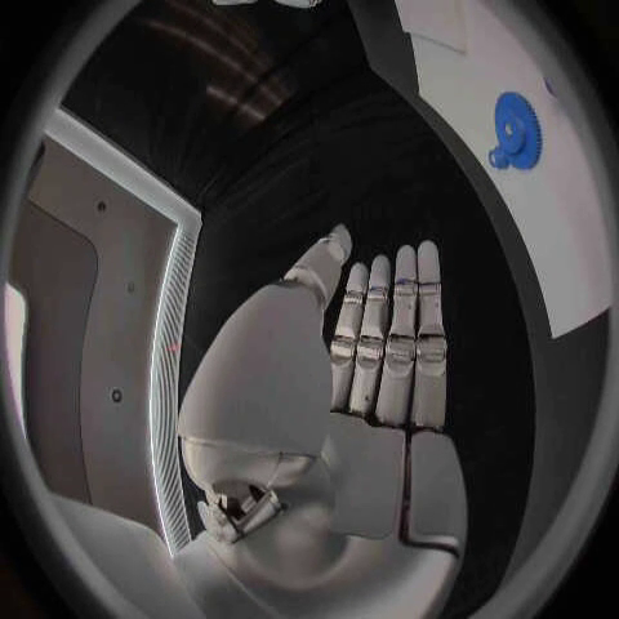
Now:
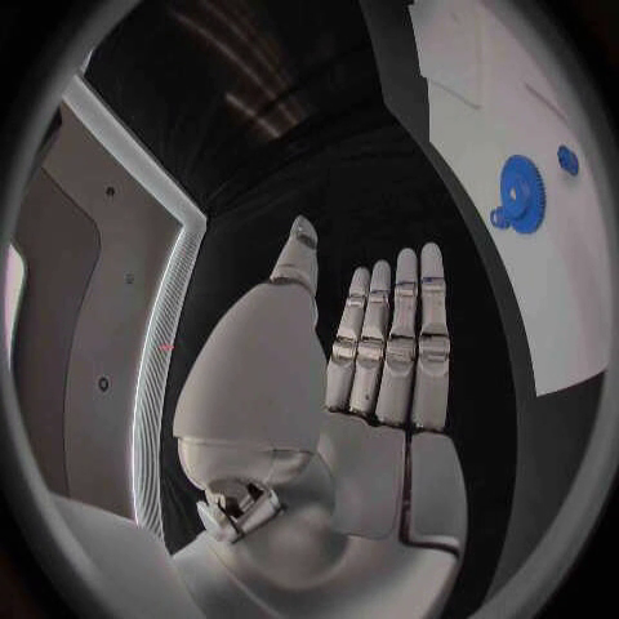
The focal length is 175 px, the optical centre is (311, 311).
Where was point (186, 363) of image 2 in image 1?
[194, 360]
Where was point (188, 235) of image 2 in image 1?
[184, 233]
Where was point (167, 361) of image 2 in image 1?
[177, 360]
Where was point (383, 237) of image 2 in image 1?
[380, 204]
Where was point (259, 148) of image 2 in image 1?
[246, 134]
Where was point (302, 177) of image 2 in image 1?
[292, 155]
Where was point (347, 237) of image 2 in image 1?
[344, 209]
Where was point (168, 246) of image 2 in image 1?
[165, 249]
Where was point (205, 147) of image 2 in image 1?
[191, 143]
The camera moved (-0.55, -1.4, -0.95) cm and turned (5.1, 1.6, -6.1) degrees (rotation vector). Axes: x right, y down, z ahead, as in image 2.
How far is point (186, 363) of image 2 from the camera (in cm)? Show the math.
Match in image 1: (194, 360)
Lens distortion: too large to triangulate
Estimated depth ≈ 113.0 cm
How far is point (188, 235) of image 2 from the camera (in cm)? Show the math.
Match in image 1: (184, 233)
Lens distortion: too large to triangulate
Estimated depth ≈ 142.0 cm
